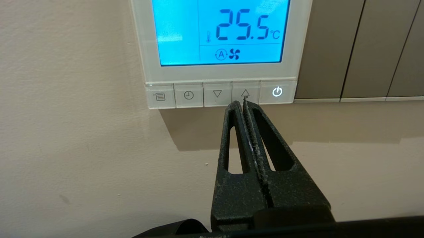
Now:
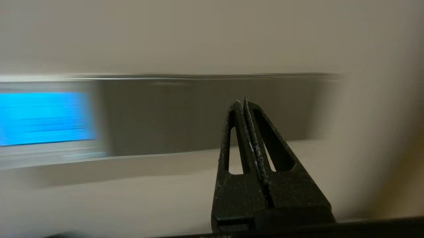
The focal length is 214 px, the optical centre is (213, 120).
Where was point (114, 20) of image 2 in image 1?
out of view
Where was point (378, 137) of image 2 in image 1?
out of view
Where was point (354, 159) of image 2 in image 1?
out of view
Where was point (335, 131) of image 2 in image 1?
out of view
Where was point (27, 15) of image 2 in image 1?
out of view
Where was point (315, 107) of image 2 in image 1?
out of view
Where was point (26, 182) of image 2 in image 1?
[146, 150]
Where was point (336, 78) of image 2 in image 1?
out of view
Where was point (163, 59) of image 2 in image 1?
out of view
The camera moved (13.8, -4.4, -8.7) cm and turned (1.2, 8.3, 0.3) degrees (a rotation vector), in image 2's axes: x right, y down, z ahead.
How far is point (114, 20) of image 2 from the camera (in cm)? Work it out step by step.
In image 1: out of view, so can't triangulate
Depth by eye ~ 17.8 cm
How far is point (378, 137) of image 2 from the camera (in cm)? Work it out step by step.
In image 1: out of view, so can't triangulate
Depth by eye ~ 32.3 cm
